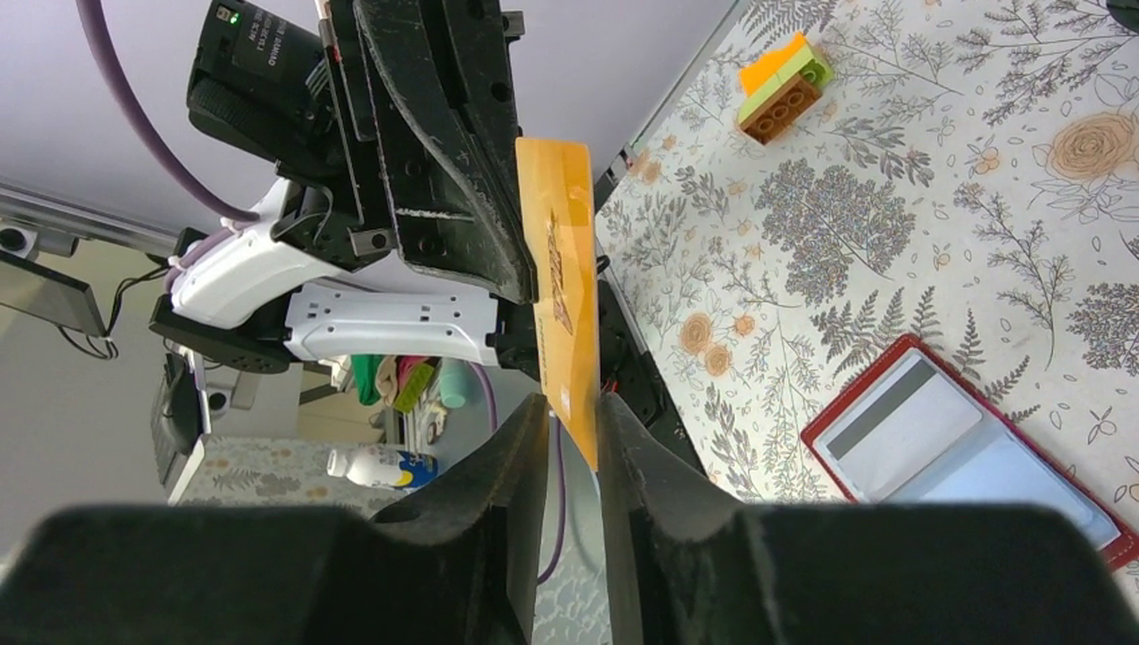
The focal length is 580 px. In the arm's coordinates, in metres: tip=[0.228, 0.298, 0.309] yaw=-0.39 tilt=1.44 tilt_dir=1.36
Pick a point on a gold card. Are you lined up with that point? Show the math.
Gold card: pixel (555, 175)
Going straight down, the gripper lands at: (1028, 514)
Gap right in the image: about 0.016 m (measured in the arm's xy plane; from this camera angle, the point appears left of the landing spot)
Gap up in the image: about 0.054 m
Image right, in the arm's axes = (cos(yaw), sin(yaw)) = (cos(-0.39), sin(-0.39)) = (0.925, -0.380)
Image up, in the arm's axes = (-sin(yaw), cos(yaw)) = (0.380, 0.925)
Move = gap right * image right + gap up * image up = 0.016 * (0.925, -0.380) + 0.054 * (0.380, 0.925) = (0.035, 0.044) m
New position = tip + move = (0.228, 0.298) + (0.035, 0.044) = (0.263, 0.342) m
Distance to move = sqrt(0.035^2 + 0.044^2) = 0.056 m
Lined up (within 0.02 m)? 0.056 >= 0.02, so no
